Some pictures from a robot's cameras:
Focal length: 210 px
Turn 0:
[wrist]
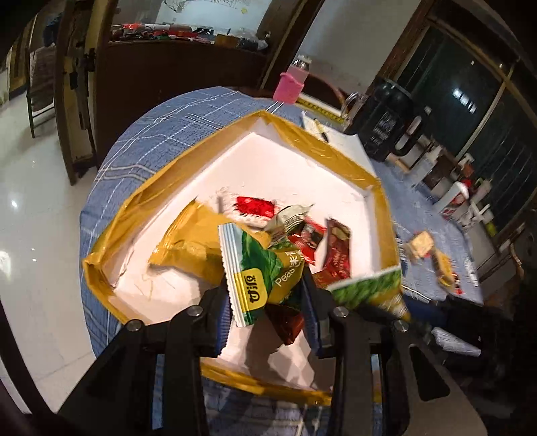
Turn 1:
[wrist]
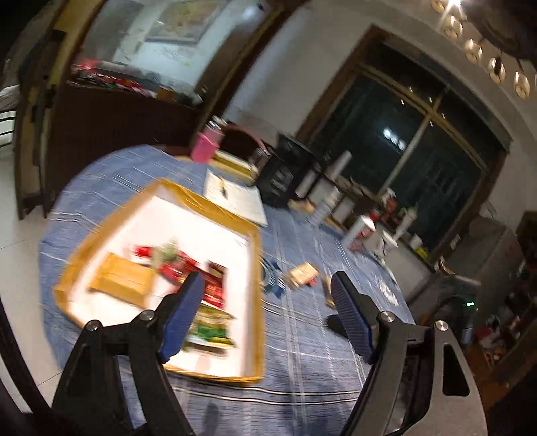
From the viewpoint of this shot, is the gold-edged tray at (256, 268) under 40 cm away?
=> Yes
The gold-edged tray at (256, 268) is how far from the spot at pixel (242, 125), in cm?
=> 189.5 cm
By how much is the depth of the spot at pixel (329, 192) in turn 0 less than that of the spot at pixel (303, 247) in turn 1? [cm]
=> 29.3 cm
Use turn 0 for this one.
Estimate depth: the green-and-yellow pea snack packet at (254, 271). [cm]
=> 9.6 cm
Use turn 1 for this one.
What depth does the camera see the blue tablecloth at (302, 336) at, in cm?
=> 29.6 cm
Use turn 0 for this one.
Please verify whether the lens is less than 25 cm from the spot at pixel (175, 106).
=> No
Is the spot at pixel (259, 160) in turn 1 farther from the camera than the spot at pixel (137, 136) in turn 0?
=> Yes
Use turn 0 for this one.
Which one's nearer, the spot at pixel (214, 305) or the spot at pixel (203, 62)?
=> The spot at pixel (214, 305)
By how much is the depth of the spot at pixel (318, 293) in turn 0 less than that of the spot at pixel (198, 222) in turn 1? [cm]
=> 29.8 cm
